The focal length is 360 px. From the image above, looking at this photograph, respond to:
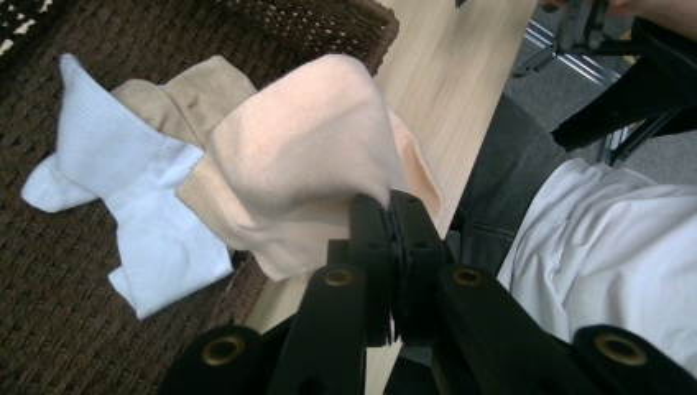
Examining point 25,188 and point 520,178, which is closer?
point 25,188

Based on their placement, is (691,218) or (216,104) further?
(691,218)

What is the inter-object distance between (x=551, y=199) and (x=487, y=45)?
213 millimetres

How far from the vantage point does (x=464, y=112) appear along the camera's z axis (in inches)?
15.73

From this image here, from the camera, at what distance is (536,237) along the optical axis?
1.411 ft

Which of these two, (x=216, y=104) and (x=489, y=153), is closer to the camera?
(x=216, y=104)

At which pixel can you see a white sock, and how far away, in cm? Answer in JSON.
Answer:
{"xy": [124, 198], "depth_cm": 28.2}

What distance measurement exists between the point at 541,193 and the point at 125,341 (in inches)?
19.03

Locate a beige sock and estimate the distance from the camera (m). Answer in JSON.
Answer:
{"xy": [194, 94], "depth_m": 0.299}

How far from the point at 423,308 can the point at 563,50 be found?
1.141 ft

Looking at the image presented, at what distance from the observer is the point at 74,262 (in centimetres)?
27.9

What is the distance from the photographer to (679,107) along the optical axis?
0.46m

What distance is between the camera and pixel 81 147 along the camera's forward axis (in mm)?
260

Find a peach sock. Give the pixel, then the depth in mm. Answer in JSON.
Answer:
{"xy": [296, 155], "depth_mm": 110}

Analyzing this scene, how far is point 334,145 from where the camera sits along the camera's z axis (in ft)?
0.36

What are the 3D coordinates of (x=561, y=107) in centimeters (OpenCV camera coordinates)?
(75.7, -32.1, 126.4)

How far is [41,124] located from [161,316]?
0.18 metres

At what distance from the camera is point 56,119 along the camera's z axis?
0.944ft

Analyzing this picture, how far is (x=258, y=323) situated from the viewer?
31.5 centimetres

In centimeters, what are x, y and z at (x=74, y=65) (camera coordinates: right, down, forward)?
(-19.9, -9.6, 25.7)
